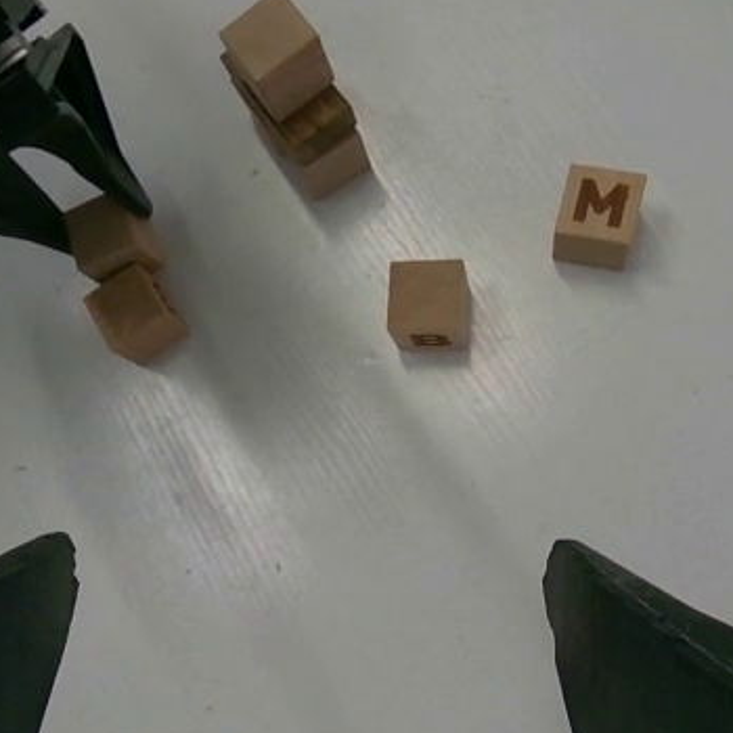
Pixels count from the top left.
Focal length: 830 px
If you rotated the image a full 360 degrees, which side of the wood block at (602, 202) would the plain block at (114, 239) be on, right or left?
=> left
Which side edge of the frame is the wood block at (602, 202) closest to: left or right?
=> right
If the photo were flipped horizontally, which side would the plain block at (114, 239) be on, left or right?
=> right
